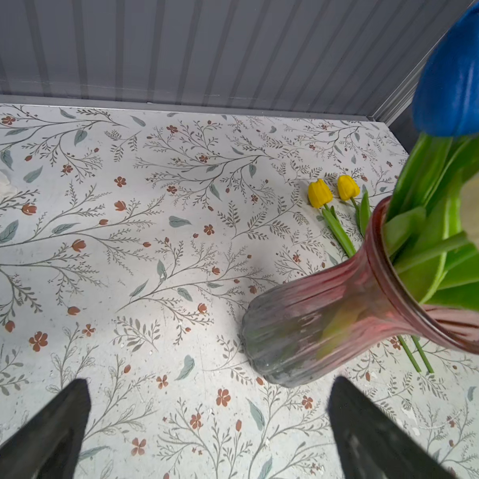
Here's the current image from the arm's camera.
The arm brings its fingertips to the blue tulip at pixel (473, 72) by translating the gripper 9.4 centimetres to the right, 9.5 centimetres up and 4.8 centimetres forward.
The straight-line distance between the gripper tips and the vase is 16.2 centimetres.
